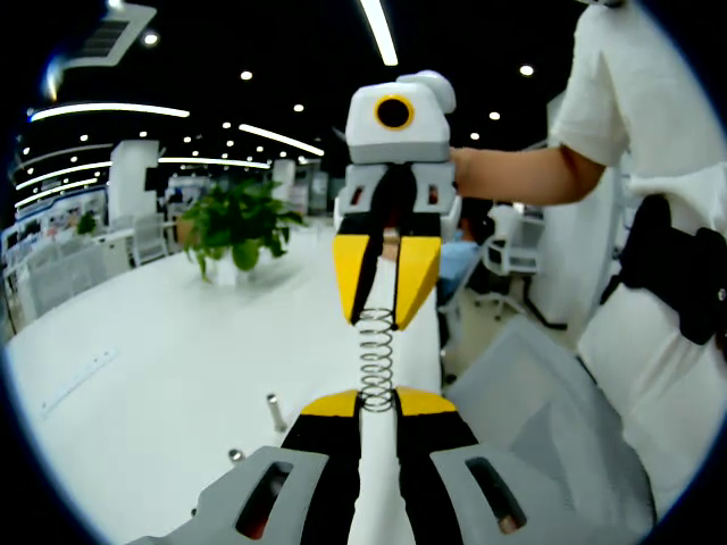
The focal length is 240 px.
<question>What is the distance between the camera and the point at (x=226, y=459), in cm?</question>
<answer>17.0 centimetres</answer>
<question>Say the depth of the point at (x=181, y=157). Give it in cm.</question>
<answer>402.2 centimetres</answer>
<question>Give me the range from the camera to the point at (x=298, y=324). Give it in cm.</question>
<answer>47.1 centimetres</answer>
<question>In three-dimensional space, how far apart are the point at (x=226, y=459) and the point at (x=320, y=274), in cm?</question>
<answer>63.7 centimetres</answer>
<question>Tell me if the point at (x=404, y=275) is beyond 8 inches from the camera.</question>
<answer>no</answer>
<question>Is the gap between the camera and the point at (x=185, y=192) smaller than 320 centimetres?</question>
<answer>no</answer>
